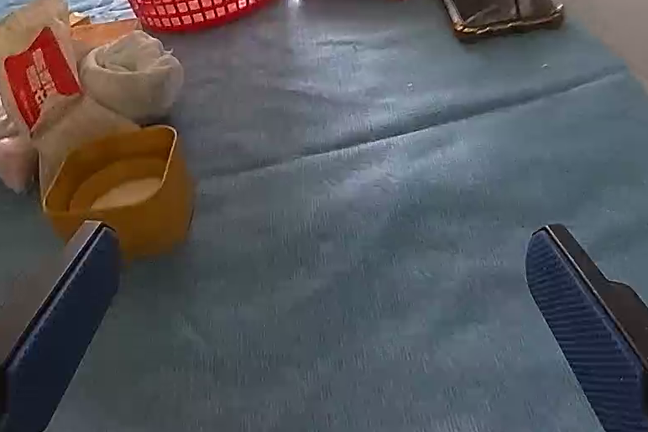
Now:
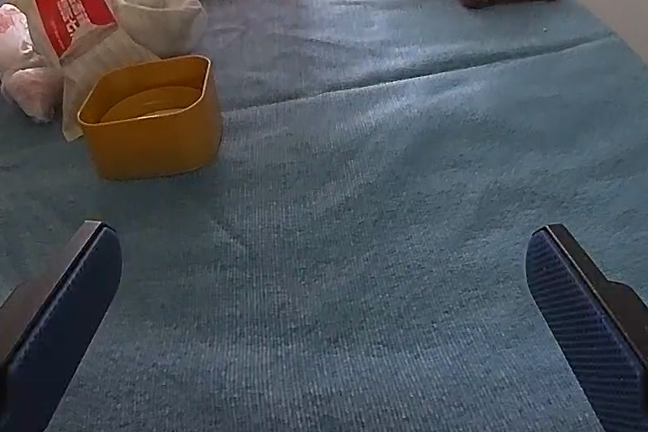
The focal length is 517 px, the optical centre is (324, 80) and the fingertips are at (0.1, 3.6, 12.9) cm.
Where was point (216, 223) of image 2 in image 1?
[182, 317]
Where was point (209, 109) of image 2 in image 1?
[174, 191]
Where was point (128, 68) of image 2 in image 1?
[96, 142]
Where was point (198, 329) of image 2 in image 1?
out of view
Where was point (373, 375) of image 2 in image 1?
out of view
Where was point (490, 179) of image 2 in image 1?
[473, 264]
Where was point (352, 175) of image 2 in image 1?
[323, 262]
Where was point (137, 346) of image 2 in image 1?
out of view
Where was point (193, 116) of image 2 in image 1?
[155, 202]
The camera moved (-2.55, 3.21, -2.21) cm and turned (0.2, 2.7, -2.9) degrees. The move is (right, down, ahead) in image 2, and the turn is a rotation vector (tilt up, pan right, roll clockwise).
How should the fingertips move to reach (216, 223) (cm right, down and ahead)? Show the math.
In image 1: (182, 317)
Lens distortion: too large to triangulate
Depth by eye ≈ 20.0 cm
Right of the camera ≈ -4.3 cm
Down from the camera ≈ 5.8 cm
From the fingertips = (right, down, depth) - fingertips = (-4.3, 5.8, 20.0) - (0.1, 3.6, 12.9) = (-4.4, 2.2, 7.1) cm
Between the fingers? no
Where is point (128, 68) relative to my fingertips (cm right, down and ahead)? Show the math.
In image 1: (96, 142)
Lens distortion: too large to triangulate
Depth by eye ≈ 26.5 cm
Right of the camera ≈ -10.5 cm
Down from the camera ≈ -0.6 cm
From the fingertips = (right, down, depth) - fingertips = (-10.5, -0.6, 26.5) - (0.1, 3.6, 12.9) = (-10.6, -4.2, 13.6) cm
Between the fingers? no
